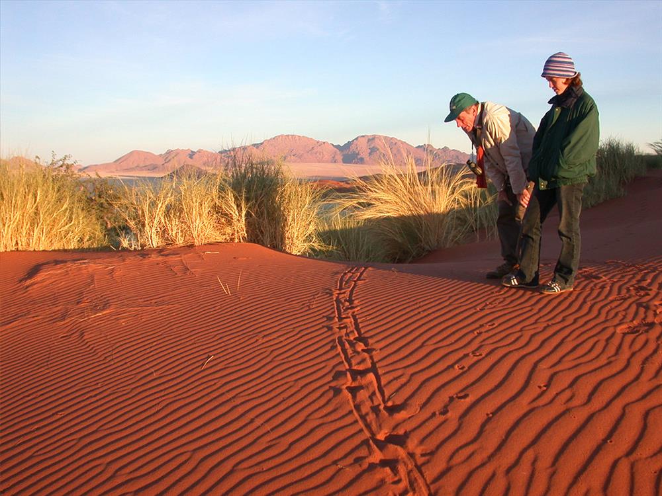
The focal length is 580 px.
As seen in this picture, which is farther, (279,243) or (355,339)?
(279,243)

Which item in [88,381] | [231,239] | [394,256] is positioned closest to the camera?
[88,381]

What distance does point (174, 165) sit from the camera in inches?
461

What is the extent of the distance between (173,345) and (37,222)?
6628mm

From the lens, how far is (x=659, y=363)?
383cm

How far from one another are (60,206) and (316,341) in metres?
8.23

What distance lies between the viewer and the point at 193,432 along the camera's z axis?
3.61m

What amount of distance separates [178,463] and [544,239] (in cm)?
952

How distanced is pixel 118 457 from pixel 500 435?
222 cm

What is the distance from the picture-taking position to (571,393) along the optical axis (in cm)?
361

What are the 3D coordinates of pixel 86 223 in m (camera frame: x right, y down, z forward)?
(-4.87, -0.49, 11.60)

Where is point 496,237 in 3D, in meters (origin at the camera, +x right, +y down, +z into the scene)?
(3.87, -0.24, 13.60)

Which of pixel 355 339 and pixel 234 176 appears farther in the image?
pixel 234 176

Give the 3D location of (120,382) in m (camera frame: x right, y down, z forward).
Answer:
(-1.60, 1.02, 4.43)

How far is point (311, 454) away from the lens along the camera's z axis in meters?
3.28

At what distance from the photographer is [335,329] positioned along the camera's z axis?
5.12 meters

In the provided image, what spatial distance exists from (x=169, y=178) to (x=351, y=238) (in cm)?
401

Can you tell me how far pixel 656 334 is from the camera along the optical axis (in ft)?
13.8

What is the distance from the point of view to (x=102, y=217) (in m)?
13.0

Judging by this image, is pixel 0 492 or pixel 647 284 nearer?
pixel 0 492

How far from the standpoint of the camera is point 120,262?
8430 mm

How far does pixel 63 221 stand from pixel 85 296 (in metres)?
4.48

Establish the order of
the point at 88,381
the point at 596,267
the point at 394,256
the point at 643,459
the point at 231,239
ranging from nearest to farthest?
the point at 643,459 → the point at 88,381 → the point at 596,267 → the point at 231,239 → the point at 394,256
